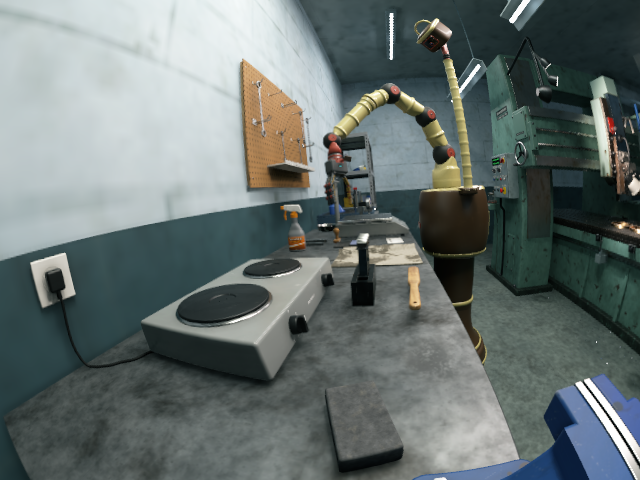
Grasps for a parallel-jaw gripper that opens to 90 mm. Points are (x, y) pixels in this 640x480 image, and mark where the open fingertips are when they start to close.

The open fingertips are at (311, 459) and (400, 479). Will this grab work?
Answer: No

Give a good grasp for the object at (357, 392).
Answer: [[321, 434], [395, 419]]

